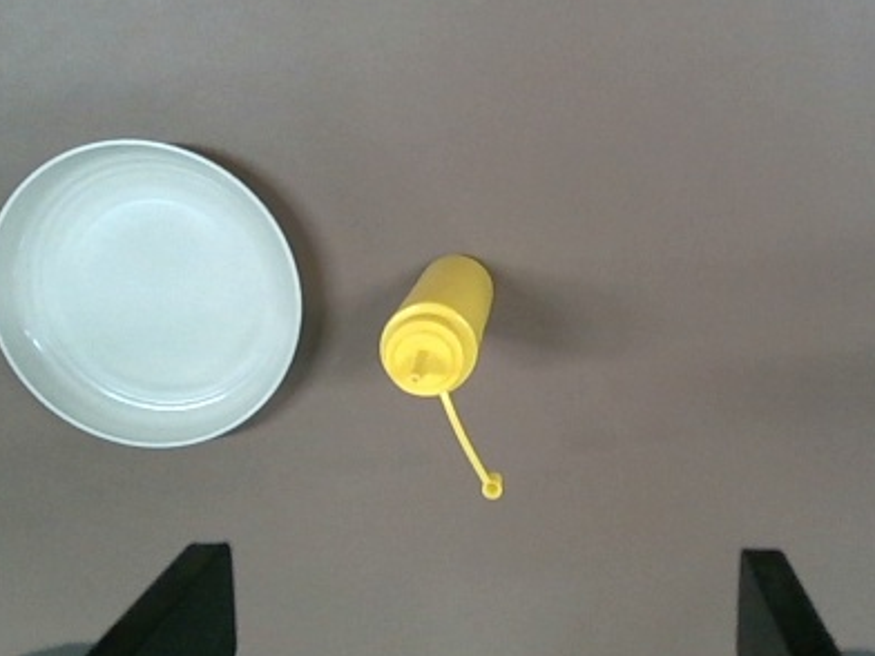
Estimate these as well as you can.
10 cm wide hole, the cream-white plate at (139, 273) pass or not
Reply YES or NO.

NO

